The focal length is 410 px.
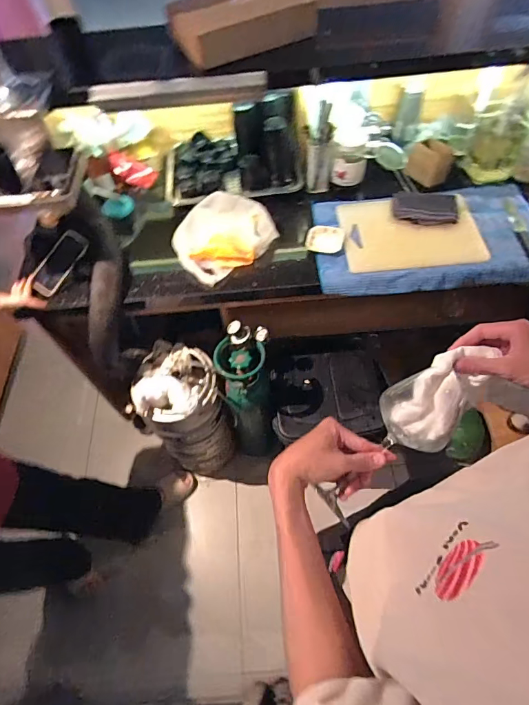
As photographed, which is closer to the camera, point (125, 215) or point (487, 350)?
point (487, 350)

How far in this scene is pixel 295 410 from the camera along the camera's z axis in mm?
1228

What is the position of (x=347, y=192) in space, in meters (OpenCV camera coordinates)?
(0.237, -0.457, 1.171)

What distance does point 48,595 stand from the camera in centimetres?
122.9

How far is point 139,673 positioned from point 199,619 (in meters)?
0.220

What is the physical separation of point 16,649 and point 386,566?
64.72 inches

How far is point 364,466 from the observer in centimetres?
50.0

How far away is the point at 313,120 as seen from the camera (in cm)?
104.0

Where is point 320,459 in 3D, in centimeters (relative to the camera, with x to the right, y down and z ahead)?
(6.5, 12.4, 47.4)

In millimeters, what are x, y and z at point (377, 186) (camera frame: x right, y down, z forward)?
(324, -479, 1182)

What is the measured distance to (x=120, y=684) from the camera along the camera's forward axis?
3.762ft

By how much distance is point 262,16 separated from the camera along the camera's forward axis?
88.7cm

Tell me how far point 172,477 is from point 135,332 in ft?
1.950

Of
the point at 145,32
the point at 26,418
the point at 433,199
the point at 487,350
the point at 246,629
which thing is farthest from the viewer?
the point at 26,418

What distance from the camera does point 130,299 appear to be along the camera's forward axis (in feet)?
3.329

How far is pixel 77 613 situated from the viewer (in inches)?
48.61

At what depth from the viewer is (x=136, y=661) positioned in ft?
3.941

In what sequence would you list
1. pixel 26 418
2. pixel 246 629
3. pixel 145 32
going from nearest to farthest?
pixel 145 32, pixel 246 629, pixel 26 418

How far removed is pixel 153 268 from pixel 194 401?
0.594m

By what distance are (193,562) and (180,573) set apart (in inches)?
2.16

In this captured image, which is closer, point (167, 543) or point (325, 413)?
point (325, 413)

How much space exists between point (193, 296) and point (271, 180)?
0.414 meters
